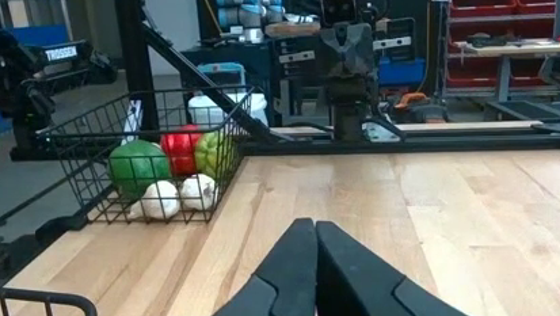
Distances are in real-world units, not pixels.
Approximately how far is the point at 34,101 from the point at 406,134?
655 mm

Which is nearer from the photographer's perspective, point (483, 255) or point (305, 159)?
point (483, 255)

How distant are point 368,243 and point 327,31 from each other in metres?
0.268

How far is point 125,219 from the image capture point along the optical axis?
56.0 centimetres

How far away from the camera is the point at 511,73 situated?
11.423 feet

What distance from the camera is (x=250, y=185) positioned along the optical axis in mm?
650

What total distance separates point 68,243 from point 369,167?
1.430 feet

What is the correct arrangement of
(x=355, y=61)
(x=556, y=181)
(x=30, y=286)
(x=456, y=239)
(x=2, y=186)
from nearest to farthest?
(x=30, y=286), (x=456, y=239), (x=355, y=61), (x=556, y=181), (x=2, y=186)

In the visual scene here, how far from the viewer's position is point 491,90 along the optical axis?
359.7 centimetres

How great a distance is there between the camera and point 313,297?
6.9cm

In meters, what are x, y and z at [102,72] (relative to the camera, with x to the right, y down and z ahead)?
(-0.319, -0.153, 0.785)

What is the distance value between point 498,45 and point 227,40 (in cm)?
202.9

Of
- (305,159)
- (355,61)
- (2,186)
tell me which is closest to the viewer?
(355,61)

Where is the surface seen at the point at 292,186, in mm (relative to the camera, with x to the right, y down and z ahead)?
(18, 41, 635)

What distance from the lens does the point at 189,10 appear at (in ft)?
13.302

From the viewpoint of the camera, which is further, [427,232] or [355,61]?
[355,61]

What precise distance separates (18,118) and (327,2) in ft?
1.961

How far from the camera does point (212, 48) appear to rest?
9.154 ft

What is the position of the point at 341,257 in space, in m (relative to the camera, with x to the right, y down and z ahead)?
(0.012, 0.019, 0.084)

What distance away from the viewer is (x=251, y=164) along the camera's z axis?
73.7cm

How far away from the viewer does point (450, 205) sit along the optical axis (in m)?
0.548

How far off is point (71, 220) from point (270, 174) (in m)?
0.290
